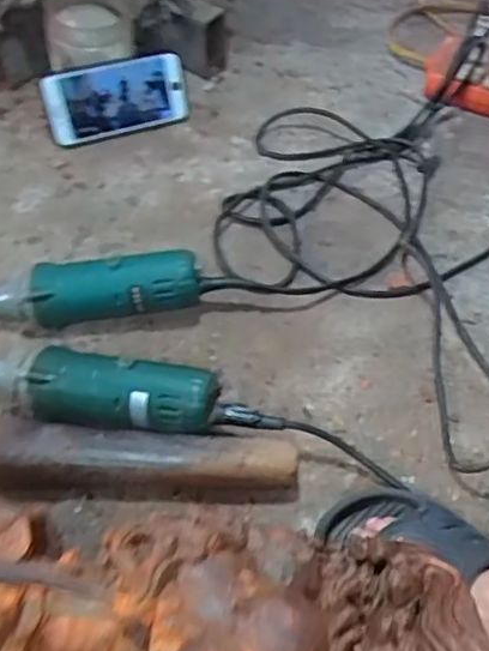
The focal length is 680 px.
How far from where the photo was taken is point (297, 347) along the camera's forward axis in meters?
0.629

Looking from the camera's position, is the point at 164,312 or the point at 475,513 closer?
the point at 475,513

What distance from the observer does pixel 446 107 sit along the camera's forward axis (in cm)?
86.4

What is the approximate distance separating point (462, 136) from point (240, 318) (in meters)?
0.416

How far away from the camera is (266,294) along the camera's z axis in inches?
26.11

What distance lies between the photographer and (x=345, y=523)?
0.499 metres

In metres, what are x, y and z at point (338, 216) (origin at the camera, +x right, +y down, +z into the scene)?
(0.104, -0.121, 0.749)

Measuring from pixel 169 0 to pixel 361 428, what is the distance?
56.2cm

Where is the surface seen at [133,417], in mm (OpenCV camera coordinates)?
(-84, 70, 526)

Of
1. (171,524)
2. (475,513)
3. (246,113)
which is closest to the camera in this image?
(171,524)

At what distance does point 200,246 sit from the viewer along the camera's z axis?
70.5 centimetres

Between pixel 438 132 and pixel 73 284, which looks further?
pixel 438 132

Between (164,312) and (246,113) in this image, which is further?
(246,113)

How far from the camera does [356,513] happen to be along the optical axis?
0.503 m

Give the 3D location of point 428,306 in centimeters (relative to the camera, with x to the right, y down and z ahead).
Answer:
(18.1, -1.9, 65.9)

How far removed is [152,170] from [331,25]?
16.26 inches

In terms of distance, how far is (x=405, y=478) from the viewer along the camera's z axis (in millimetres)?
544

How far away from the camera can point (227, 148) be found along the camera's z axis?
0.819m

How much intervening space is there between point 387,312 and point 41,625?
437 millimetres

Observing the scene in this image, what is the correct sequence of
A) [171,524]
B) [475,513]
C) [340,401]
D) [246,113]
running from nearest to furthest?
[171,524] → [475,513] → [340,401] → [246,113]

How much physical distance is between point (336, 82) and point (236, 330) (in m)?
0.444

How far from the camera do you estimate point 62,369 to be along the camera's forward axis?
1.790 feet

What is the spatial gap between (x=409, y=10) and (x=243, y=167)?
44.3cm
